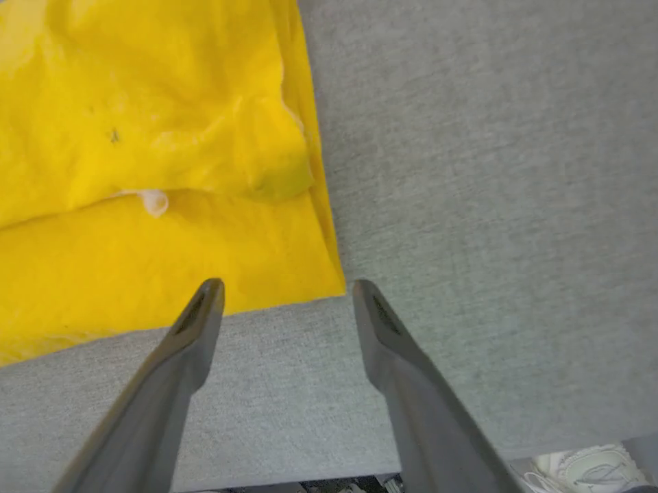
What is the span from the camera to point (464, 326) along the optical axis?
4.60 inches

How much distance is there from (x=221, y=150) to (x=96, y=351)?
9.7 cm

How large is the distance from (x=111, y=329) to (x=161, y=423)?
78 millimetres

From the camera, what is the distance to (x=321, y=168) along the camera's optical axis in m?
0.11

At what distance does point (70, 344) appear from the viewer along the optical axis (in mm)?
124

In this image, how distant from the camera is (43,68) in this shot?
95mm

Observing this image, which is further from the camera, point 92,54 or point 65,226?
point 65,226

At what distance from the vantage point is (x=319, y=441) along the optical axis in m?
0.13

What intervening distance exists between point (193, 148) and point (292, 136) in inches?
1.15

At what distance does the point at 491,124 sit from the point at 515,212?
0.03 meters

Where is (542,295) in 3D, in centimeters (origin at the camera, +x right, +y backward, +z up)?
(6.7, -11.4, -1.6)

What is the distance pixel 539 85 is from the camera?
0.11m

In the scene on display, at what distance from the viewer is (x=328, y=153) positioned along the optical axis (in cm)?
11.1

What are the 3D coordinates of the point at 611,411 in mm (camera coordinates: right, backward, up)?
(95, -120, -56)

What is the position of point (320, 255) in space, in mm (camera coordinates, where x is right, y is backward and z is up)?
(-3, -112, -3)

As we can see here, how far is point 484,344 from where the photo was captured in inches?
4.63

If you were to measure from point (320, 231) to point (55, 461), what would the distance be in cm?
16.3

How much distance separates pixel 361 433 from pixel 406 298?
5.5cm

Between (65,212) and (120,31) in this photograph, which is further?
(65,212)

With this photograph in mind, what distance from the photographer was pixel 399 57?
0.11 m
